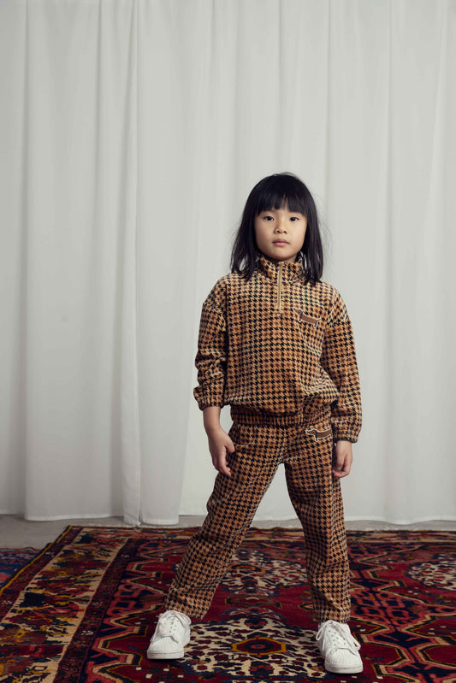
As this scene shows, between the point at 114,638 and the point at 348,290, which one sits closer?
the point at 114,638

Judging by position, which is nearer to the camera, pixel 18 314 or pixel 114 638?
pixel 114 638

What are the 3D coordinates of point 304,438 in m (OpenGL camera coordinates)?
(0.16, -0.20, -1.36)

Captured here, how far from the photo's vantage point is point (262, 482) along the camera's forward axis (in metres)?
1.36

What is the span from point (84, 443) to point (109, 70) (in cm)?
146

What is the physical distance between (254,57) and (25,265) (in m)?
1.22

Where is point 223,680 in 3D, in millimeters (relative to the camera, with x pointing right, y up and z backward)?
(-8, -631, -1226)

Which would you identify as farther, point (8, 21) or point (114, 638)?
point (8, 21)

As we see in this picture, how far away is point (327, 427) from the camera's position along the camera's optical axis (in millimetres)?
1395

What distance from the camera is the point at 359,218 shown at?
262cm

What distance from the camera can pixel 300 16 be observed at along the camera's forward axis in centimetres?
258

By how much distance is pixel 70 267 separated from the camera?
8.57ft

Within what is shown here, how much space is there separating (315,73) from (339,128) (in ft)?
0.78

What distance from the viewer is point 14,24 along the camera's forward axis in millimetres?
2580

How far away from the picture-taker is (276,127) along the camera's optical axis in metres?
2.60

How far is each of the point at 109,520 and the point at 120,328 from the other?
753mm

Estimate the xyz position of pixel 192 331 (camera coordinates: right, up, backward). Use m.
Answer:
(-0.14, 0.04, -2.59)

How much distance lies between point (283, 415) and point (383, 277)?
58.2 inches

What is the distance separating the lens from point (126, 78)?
2.58 metres

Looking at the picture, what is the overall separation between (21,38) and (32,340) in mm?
1187

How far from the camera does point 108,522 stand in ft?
8.33
